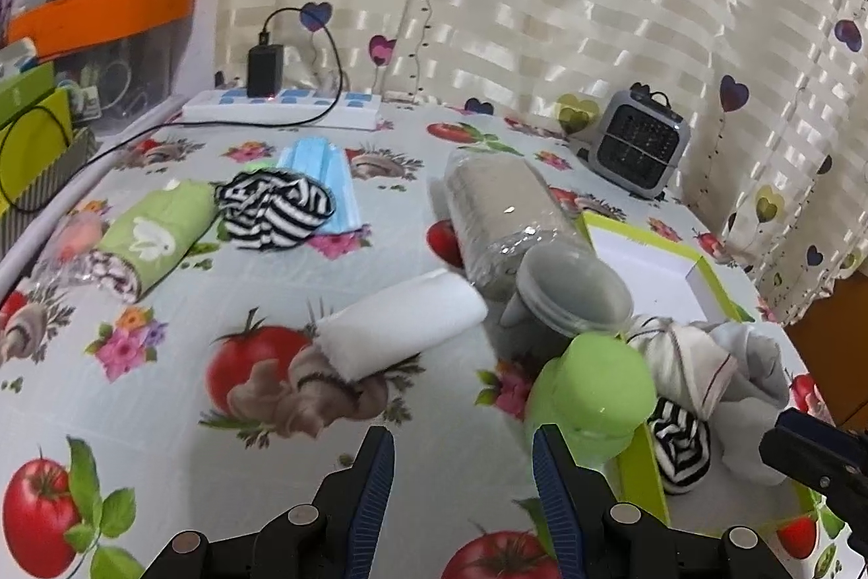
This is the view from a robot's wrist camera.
Check whether the width of the white roll @ column 420, row 313 is under 1 inch. (Y/N)
N
Q: distance between the white roll @ column 420, row 313 and the small grey heater @ column 640, row 140?
16.6 inches
I'd like the distance from the camera to the power strip @ column 218, row 105.
14.6 inches
